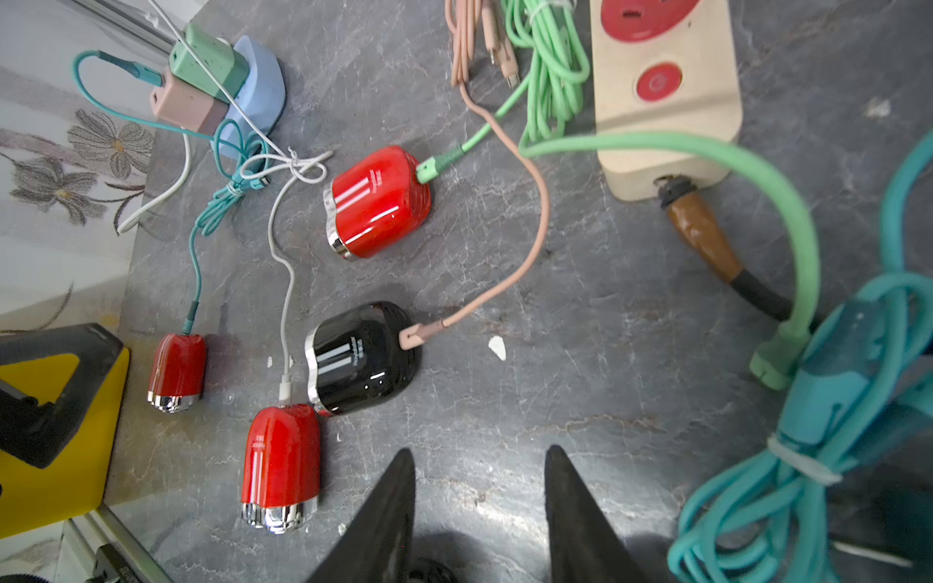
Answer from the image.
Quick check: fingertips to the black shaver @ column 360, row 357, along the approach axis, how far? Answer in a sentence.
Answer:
The along-axis distance from the fingertips to the black shaver @ column 360, row 357 works out to 7.9 cm.
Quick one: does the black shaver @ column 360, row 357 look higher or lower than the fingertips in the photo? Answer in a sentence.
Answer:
The black shaver @ column 360, row 357 is higher in the photo.
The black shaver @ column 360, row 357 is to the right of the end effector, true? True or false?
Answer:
False
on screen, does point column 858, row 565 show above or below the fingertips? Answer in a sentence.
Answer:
In the image, point column 858, row 565 is below the fingertips.
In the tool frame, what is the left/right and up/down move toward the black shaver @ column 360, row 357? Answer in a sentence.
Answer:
The in-plane displacement from the gripper axis to the black shaver @ column 360, row 357 amounts to 6.2 cm left and 2.5 cm down.
